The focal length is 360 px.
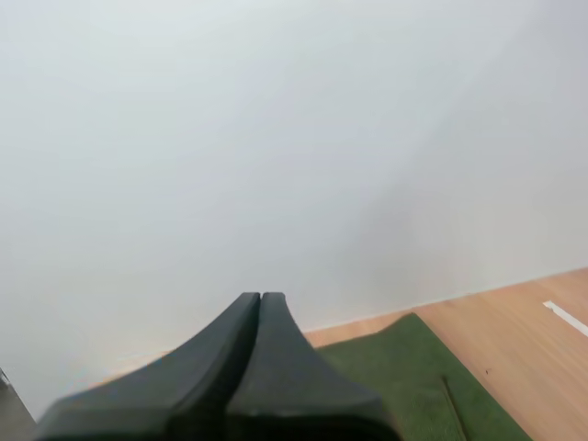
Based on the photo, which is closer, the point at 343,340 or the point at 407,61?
the point at 407,61

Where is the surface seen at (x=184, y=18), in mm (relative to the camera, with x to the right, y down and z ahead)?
(-133, -228, 405)

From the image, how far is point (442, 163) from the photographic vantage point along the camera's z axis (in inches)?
18.51

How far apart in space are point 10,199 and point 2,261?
9.2 centimetres

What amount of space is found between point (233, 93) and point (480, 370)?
42.5 centimetres

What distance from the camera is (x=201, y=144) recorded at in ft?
1.475

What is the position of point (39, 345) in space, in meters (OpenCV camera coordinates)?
(-0.386, 0.190, 0.524)

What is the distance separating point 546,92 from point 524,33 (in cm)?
7.9

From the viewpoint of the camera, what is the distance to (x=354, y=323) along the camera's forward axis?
1.727 feet

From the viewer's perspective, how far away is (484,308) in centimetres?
48.5

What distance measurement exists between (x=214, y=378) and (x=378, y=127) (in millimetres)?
430

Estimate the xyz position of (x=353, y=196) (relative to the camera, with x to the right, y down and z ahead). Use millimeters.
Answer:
(70, -29, 478)

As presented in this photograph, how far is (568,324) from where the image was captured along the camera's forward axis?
0.419 m

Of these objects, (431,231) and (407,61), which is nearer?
(407,61)

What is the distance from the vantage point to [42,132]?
43.2 centimetres

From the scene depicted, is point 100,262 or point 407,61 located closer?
point 407,61

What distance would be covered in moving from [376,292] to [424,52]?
325 mm

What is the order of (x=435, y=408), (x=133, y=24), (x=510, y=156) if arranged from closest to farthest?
(x=435, y=408) < (x=133, y=24) < (x=510, y=156)

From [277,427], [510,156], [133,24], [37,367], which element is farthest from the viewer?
[37,367]

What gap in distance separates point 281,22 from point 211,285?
1.157 ft

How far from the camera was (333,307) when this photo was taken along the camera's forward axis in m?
0.525

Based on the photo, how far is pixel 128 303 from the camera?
20.09 inches

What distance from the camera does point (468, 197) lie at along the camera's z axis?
0.485 metres
